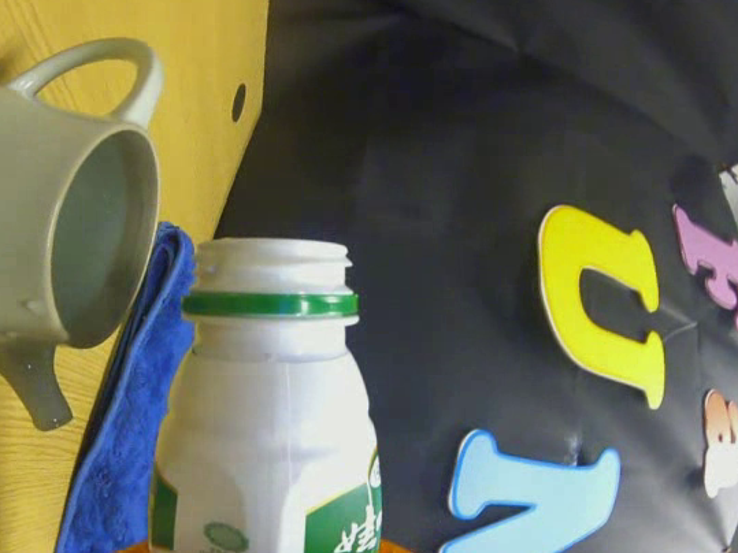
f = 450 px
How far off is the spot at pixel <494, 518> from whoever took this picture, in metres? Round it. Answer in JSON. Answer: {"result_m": 0.43}
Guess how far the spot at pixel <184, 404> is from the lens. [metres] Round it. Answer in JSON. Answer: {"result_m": 0.08}
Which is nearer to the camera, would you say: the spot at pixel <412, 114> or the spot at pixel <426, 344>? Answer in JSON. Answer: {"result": "spot at pixel <426, 344>"}
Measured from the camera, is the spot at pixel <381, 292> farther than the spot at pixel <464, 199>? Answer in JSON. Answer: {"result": false}
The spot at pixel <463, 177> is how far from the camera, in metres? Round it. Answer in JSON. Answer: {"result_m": 0.66}
